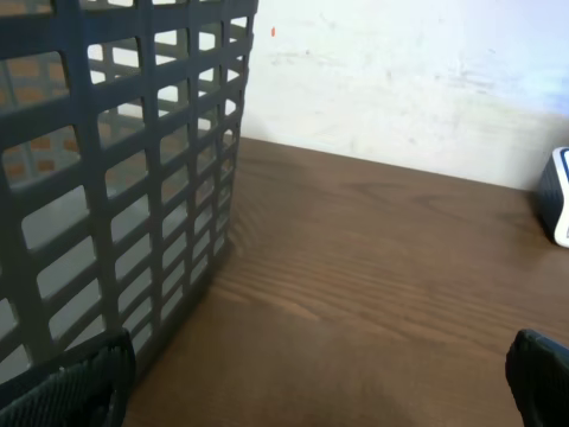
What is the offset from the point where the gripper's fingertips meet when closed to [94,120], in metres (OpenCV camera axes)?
(-0.072, -0.066, 0.042)

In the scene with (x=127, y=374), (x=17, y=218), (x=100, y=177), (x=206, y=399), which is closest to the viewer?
(x=127, y=374)

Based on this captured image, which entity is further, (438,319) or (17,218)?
(438,319)

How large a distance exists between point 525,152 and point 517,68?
0.122 metres

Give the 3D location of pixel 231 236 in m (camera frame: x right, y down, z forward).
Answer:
(-0.054, 0.024, 0.409)

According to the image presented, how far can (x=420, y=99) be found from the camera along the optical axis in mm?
541

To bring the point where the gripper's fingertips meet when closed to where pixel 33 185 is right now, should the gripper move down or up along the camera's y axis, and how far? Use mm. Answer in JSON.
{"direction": "up", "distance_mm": 42}

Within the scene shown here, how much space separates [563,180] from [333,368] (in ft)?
1.202

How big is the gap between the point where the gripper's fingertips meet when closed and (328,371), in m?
0.202

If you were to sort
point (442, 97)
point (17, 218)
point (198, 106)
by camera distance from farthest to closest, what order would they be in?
point (442, 97)
point (198, 106)
point (17, 218)

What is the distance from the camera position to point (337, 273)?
1.215 ft

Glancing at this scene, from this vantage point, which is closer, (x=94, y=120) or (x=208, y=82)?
(x=94, y=120)

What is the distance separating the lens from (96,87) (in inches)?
5.30

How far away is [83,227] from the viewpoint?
148mm

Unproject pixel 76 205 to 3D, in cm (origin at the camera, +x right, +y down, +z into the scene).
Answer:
(-7.7, -0.3, 15.1)

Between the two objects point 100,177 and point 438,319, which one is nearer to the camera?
point 100,177

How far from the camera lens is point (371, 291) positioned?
1.155ft

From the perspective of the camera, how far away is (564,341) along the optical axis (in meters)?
0.311

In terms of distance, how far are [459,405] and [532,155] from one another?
424 mm

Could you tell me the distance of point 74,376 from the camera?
0.079 m

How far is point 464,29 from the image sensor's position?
48.3 cm

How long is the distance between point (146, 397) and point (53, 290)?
13.7cm

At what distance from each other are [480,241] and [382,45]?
29.5 cm

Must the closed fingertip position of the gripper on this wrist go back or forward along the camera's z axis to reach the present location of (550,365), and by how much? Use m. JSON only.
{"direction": "back", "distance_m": 0.021}

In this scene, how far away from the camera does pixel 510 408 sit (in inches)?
10.16

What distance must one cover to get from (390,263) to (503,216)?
0.211 meters

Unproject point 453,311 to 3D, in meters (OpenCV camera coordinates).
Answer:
(0.153, 0.089, 0.336)
